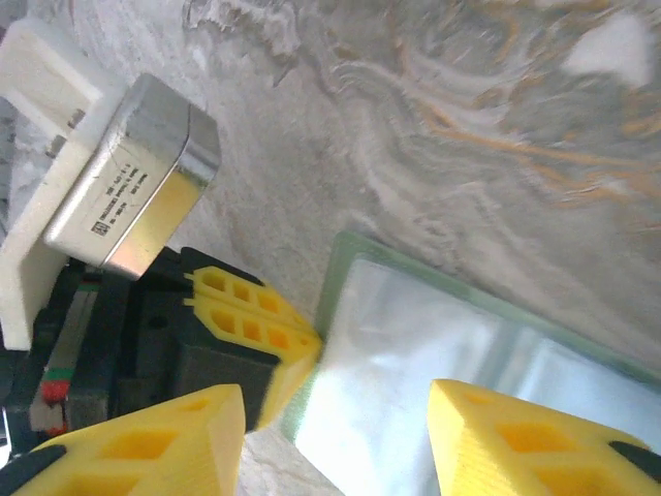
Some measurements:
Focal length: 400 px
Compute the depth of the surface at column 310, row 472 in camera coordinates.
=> 7.4 in
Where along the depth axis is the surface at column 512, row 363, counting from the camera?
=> 5.1 in
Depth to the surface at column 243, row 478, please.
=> 8.6 in
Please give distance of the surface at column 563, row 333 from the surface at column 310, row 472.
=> 5.2 in
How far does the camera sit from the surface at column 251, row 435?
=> 8.4 in
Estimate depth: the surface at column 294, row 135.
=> 7.3 in
